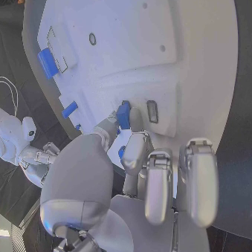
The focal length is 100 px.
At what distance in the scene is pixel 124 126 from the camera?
0.12m

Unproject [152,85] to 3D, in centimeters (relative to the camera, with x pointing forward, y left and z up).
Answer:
(9.7, -2.7, 3.3)

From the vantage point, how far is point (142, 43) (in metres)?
0.08

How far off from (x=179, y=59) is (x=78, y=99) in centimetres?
19.5

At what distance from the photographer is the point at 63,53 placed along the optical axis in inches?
5.21

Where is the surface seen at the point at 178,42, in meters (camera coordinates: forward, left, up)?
(0.066, -0.043, 0.055)

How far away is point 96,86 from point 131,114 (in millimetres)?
80

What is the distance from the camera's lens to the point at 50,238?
49.9 cm

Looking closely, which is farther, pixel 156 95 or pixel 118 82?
pixel 118 82

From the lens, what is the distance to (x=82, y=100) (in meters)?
0.20

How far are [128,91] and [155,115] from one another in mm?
39

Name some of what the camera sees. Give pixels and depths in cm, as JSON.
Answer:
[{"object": "small blue peg", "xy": [122, 114], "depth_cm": 11.6}]

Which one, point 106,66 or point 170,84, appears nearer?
point 170,84

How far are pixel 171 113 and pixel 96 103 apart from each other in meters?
0.14

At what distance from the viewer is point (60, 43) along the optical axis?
0.12m

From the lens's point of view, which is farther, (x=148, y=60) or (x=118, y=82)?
(x=118, y=82)

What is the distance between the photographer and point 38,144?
30.51 inches

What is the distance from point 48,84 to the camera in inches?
13.36
